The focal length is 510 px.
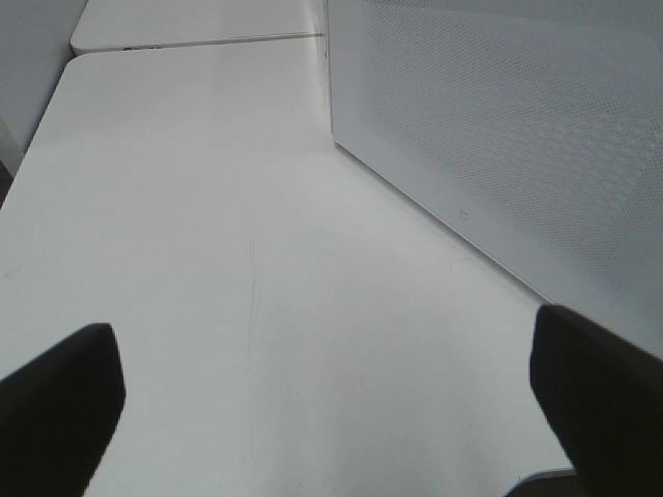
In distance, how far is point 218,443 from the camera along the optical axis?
14.11 inches

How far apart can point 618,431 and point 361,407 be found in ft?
0.969

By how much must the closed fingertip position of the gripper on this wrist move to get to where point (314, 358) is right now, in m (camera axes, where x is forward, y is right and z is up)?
(0.276, -0.012, -0.071)

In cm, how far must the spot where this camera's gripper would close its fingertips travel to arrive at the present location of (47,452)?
5.9

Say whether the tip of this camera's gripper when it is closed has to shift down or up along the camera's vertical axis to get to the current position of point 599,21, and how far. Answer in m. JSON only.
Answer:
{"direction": "up", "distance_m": 0.137}

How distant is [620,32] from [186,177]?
0.413m

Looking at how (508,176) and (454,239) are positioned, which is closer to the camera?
(508,176)

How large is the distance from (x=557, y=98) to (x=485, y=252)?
0.168m

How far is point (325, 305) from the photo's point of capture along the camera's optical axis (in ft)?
1.403

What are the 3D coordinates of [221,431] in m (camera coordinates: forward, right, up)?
(0.364, -0.077, -0.145)

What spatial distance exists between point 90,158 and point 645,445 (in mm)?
593

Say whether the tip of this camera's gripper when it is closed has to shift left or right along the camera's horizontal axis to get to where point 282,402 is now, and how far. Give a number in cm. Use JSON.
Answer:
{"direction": "left", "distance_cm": 3.4}

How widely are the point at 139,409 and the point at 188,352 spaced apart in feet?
0.172

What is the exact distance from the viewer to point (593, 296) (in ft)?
1.194

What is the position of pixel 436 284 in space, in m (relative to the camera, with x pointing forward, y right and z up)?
(0.436, 0.091, -0.050)

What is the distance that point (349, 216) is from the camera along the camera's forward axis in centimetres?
49.3

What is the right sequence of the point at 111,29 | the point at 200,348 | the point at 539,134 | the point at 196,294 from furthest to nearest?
the point at 111,29 > the point at 196,294 > the point at 200,348 > the point at 539,134

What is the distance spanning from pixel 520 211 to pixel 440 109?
0.321ft

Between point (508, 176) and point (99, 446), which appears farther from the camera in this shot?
point (508, 176)

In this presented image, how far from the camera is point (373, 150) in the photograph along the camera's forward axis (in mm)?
505

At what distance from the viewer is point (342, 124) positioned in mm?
529

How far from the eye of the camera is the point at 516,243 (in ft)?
1.322

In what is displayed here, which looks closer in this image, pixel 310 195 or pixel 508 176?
pixel 508 176

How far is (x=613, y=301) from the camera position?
34.9 cm

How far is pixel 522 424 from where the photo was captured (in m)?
0.357

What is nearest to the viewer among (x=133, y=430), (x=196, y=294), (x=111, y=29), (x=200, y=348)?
(x=133, y=430)

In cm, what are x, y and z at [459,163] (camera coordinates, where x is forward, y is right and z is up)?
(40.7, 10.3, 5.0)
